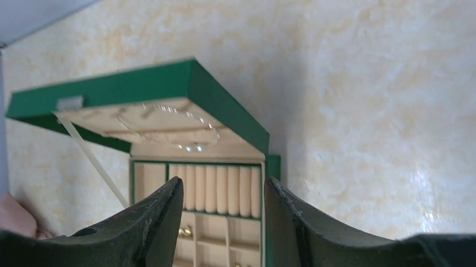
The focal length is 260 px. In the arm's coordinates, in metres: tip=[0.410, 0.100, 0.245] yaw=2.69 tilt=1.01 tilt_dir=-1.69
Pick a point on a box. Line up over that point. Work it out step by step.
Box: pixel (156, 123)
Spot straight below the gripper: (301, 169)
Gap right in the image ≈ -0.121 m
Gap up in the image ≈ 0.050 m
Image right, in the arm's axes = (cos(yaw), sin(yaw)) = (cos(2.69), sin(2.69)) = (-0.900, 0.436)
Image up, in the arm's axes = (-sin(yaw), cos(yaw)) = (-0.436, -0.900)
Move = gap right × image right + gap up × image up = -0.121 × (-0.900, 0.436) + 0.050 × (-0.436, -0.900) = (0.087, -0.098) m
Goal = tip + move = (0.410, 0.100) + (0.087, -0.098) = (0.497, 0.002) m
Distance to move = √(0.087² + (-0.098)²) = 0.131 m
Already lined up (within 0.02 m)? 0.131 ≥ 0.02, so no
